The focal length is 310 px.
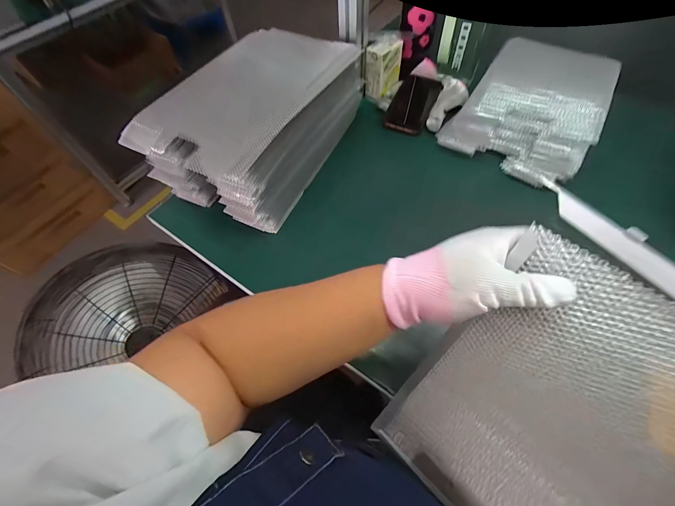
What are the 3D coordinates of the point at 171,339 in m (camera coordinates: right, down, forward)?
(-0.146, 0.076, 0.276)

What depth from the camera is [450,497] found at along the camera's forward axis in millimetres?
367

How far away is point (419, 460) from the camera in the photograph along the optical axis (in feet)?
1.233

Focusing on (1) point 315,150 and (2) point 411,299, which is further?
(1) point 315,150

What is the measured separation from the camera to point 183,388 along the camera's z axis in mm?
259

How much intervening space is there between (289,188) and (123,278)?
46.5 cm

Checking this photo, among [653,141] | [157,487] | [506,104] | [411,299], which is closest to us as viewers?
[157,487]

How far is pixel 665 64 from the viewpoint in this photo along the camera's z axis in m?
0.825

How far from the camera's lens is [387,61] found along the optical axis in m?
0.616

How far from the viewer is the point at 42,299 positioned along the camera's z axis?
627 millimetres

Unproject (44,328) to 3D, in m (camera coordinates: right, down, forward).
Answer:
(-0.617, 0.158, 0.660)

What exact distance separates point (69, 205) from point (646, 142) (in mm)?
2048

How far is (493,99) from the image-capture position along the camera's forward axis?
0.538 meters

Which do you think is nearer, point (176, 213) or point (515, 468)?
point (515, 468)

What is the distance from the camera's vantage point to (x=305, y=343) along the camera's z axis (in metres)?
0.271

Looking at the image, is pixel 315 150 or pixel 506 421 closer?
pixel 506 421

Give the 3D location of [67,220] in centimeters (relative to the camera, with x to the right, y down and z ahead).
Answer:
(-117.1, -14.2, 136.0)

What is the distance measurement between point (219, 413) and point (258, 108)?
52.0 centimetres

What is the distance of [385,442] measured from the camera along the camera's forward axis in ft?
1.339

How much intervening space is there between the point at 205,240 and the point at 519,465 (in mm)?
593

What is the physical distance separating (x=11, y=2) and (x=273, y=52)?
52.17 inches

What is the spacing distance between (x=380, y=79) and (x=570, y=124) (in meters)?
0.348

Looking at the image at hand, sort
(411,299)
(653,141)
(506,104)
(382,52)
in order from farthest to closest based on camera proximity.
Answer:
(653,141)
(382,52)
(506,104)
(411,299)
